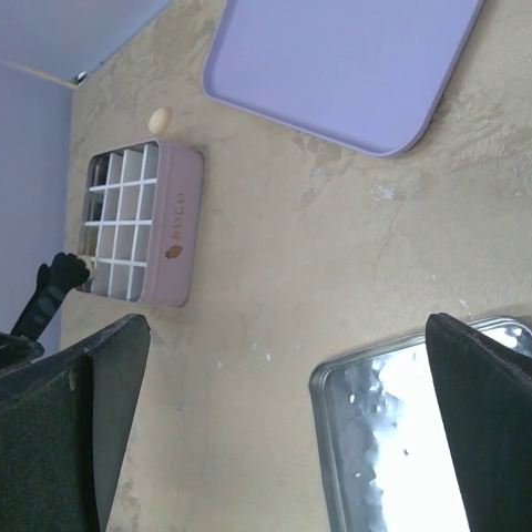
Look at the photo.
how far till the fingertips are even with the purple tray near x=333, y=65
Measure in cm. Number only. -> 32.8
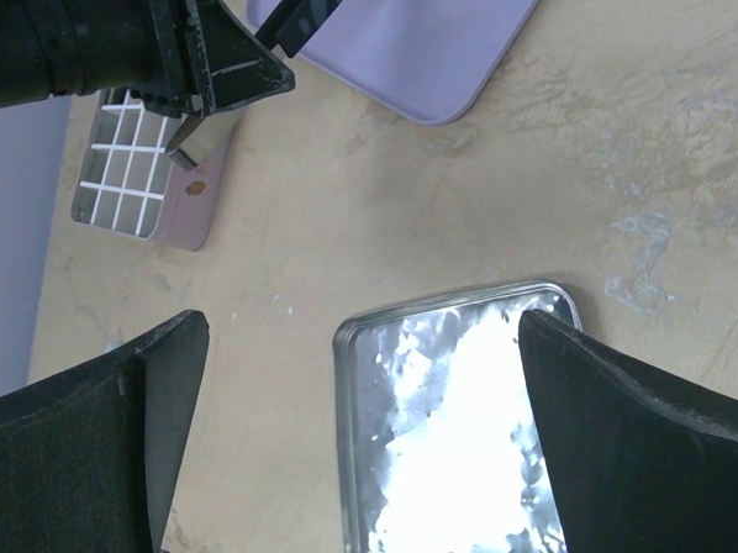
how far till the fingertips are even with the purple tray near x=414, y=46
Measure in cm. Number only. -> 32.2
